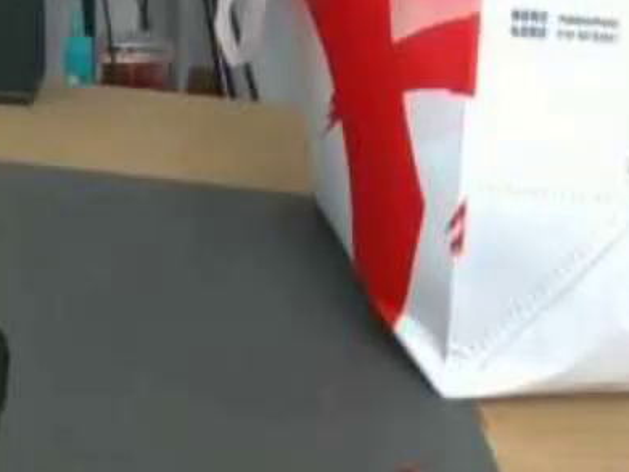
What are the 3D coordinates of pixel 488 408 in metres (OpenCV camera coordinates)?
(0.096, 0.072, 0.439)

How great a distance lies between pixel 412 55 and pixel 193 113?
47.9cm

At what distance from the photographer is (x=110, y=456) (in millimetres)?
357

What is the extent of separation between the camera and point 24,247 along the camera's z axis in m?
0.53

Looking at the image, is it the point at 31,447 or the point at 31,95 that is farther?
the point at 31,95

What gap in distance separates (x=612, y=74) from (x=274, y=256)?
0.827 feet

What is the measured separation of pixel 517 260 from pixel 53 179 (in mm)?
392

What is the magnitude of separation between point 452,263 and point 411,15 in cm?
9.9

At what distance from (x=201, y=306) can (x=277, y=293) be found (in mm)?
55

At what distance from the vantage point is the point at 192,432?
38.1 centimetres

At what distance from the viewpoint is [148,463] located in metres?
0.36

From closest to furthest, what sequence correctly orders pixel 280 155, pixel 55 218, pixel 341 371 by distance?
pixel 341 371, pixel 55 218, pixel 280 155

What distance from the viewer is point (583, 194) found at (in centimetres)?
42.7

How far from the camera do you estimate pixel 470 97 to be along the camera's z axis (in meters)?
0.41

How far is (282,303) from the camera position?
512mm

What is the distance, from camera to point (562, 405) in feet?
1.49

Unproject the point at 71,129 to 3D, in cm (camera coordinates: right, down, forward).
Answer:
(-23.7, -7.7, 76.0)

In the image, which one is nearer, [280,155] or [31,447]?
[31,447]

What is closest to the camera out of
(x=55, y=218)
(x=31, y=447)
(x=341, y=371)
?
(x=31, y=447)

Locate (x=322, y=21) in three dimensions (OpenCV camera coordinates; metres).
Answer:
(0.003, -0.092, 0.469)

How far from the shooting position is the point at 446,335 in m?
0.43

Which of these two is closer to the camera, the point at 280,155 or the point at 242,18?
the point at 242,18

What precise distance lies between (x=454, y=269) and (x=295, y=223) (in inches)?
9.07
